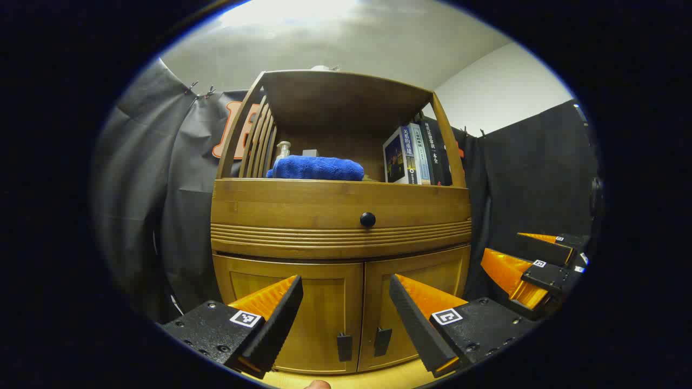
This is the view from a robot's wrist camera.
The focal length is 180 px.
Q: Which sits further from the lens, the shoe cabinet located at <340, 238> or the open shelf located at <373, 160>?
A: the open shelf
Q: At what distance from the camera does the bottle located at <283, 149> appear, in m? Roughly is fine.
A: around 0.51 m
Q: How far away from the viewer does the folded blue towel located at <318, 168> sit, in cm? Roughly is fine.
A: around 31 cm
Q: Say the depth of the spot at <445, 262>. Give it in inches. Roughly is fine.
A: around 11 in
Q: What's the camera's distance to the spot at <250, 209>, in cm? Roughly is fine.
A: around 24 cm
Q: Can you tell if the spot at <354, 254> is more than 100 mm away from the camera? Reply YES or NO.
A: YES
